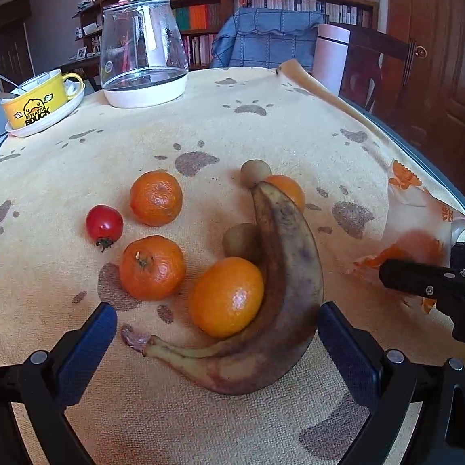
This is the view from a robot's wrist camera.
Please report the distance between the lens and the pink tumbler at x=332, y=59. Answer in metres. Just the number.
0.353

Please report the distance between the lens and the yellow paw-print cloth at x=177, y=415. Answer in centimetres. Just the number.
10.2

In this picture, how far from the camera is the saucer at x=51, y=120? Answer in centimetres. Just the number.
32.6

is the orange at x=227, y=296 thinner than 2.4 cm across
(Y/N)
N.

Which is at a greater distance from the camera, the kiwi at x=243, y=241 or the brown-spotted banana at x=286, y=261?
kiwi

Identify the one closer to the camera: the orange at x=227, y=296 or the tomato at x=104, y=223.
orange

